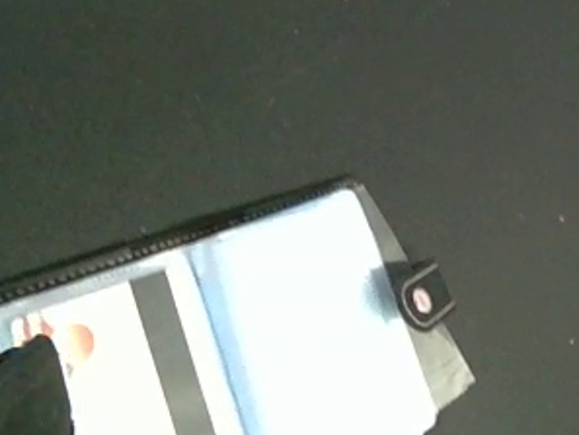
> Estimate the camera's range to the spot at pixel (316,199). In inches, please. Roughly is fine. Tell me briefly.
In this image, the depth of the spot at pixel (316,199) is roughly 11 inches.
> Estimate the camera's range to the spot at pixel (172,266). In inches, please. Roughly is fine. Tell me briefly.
In this image, the depth of the spot at pixel (172,266) is roughly 10 inches.
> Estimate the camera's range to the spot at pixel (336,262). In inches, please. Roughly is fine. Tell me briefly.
In this image, the depth of the spot at pixel (336,262) is roughly 11 inches.
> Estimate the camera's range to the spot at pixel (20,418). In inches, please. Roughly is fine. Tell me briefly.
In this image, the depth of the spot at pixel (20,418) is roughly 4 inches.
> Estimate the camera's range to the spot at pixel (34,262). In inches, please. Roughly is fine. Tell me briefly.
In this image, the depth of the spot at pixel (34,262) is roughly 10 inches.
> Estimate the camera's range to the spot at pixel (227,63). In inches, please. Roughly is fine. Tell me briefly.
In this image, the depth of the spot at pixel (227,63) is roughly 11 inches.
